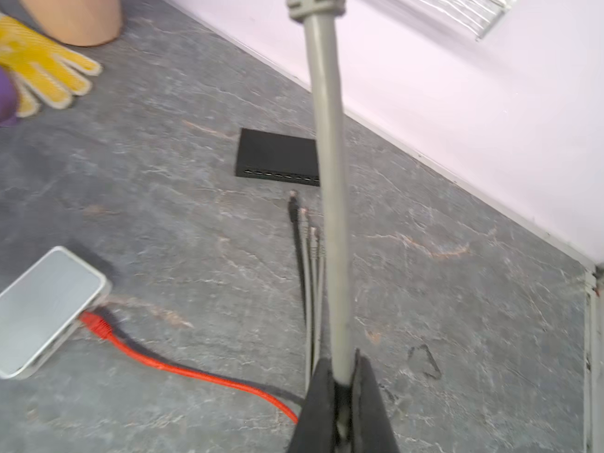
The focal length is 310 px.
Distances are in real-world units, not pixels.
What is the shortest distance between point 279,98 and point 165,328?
37.8 centimetres

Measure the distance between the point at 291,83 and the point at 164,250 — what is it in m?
0.35

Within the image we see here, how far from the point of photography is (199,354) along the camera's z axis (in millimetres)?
373

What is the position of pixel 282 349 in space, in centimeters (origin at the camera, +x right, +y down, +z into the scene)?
(-2.0, 13.3, 38.6)

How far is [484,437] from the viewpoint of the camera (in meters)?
0.38

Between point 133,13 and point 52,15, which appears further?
point 133,13

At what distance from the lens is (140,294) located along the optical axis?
0.39 meters

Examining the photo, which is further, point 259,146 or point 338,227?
point 259,146

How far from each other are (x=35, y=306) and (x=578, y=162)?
707 millimetres

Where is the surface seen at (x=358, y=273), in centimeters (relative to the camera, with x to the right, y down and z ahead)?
(8.1, 5.9, 43.7)

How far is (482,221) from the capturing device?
20.07 inches

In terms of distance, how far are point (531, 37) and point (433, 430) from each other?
18.62 inches

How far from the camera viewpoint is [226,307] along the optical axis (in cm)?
39.5

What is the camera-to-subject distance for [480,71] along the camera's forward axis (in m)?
0.41

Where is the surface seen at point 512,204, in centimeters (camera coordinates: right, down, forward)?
(38.6, -3.8, 52.7)

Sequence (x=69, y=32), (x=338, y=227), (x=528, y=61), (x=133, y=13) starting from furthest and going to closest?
(x=133, y=13) > (x=69, y=32) > (x=528, y=61) > (x=338, y=227)

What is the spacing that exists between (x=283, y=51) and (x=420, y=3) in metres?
0.26

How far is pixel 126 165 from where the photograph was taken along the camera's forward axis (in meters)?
0.45

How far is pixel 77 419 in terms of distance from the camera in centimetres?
33.9

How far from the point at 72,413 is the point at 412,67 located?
0.57 m

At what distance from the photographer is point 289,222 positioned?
452 mm

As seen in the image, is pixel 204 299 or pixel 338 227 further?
pixel 204 299

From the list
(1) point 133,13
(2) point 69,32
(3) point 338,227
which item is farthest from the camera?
(1) point 133,13
